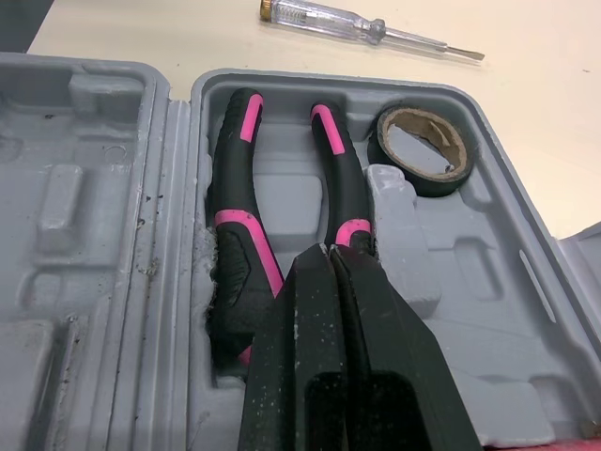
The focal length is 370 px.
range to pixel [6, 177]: 0.12 metres
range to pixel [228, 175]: 0.12 metres
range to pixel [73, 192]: 0.12 metres
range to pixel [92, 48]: 0.17 metres
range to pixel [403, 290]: 0.11 metres
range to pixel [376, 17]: 0.22 metres
